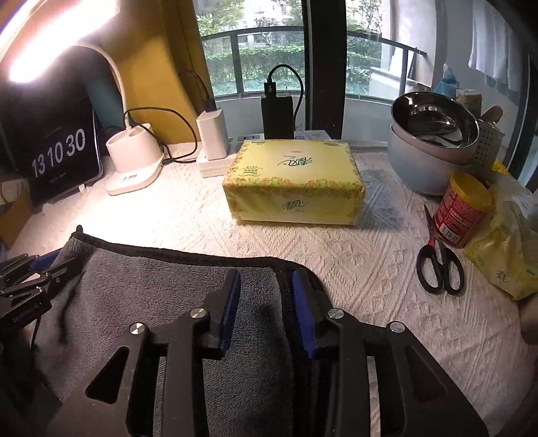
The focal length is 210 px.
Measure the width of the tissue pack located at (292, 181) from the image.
11.7 centimetres
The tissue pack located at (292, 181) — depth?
16.2 centimetres
